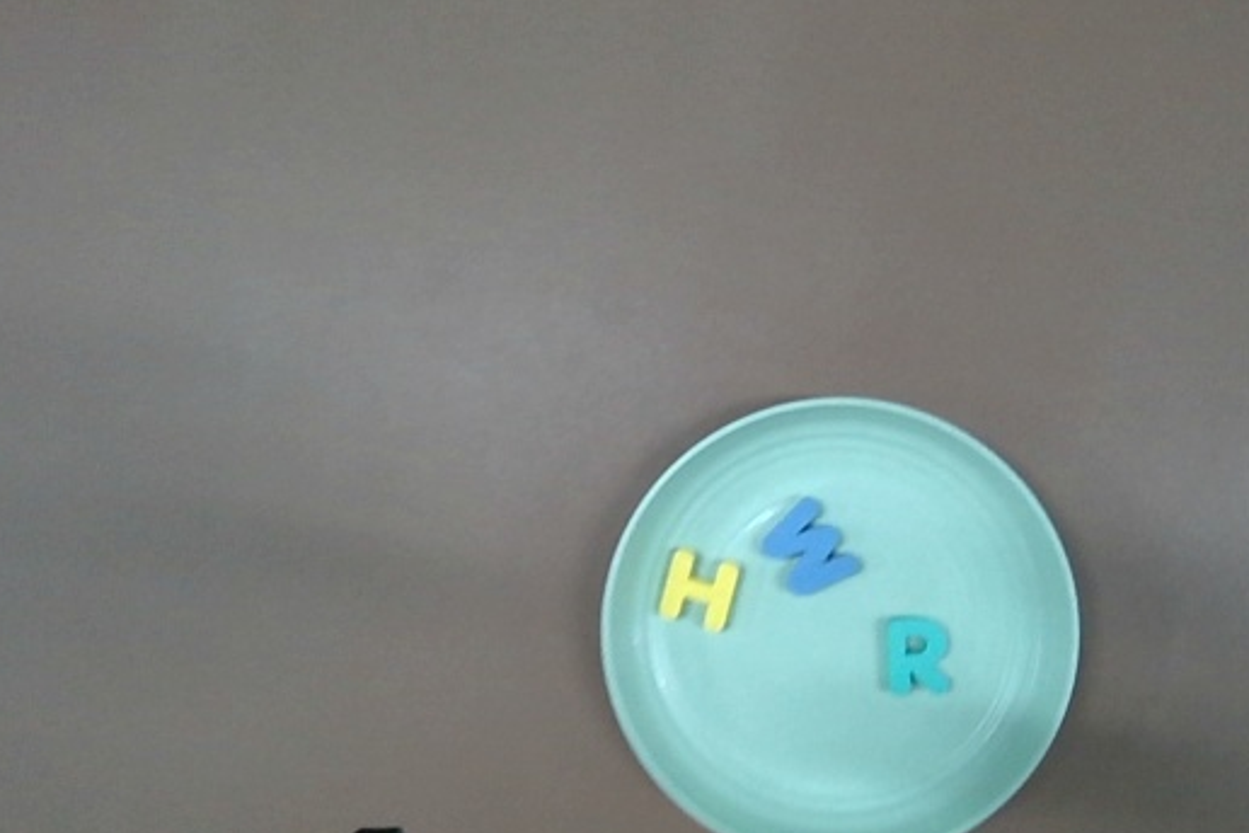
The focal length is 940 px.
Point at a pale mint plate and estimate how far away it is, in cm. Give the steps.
Pixel: (802, 730)
Edge pixels: (673, 799), (1007, 465)
Span in the image = sqrt((1007 - 673)^2 + (799 - 465)^2) = 472 px
True span ≈ 20.0 cm
Distance from the camera = focal length * true span / span in the image = 940 * 20.0 / 472 = 39.8 cm
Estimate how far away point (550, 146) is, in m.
0.417
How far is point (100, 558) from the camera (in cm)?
44.7
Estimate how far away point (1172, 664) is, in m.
0.411
